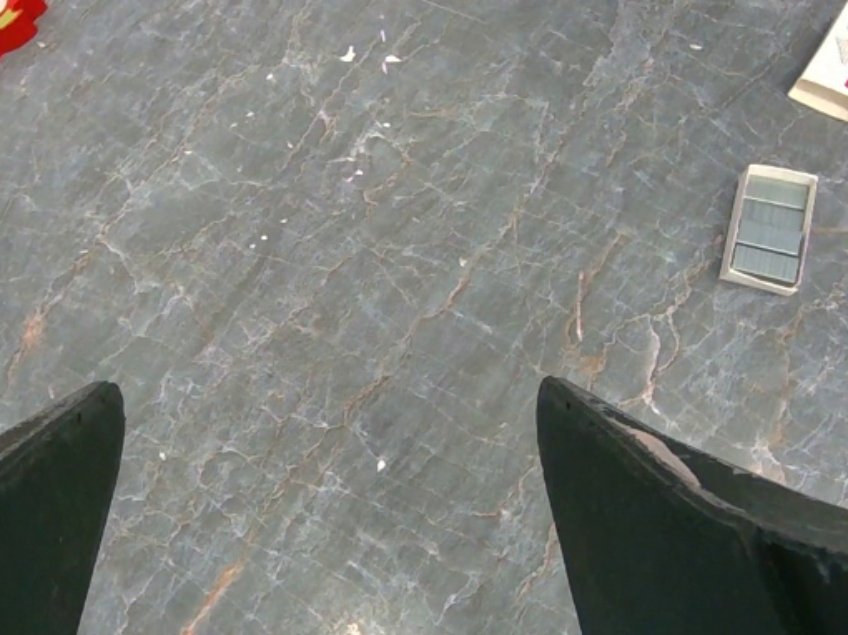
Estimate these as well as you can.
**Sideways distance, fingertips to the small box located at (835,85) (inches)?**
Right 9.3 in.

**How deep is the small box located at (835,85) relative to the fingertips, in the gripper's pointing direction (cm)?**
20.8 cm.

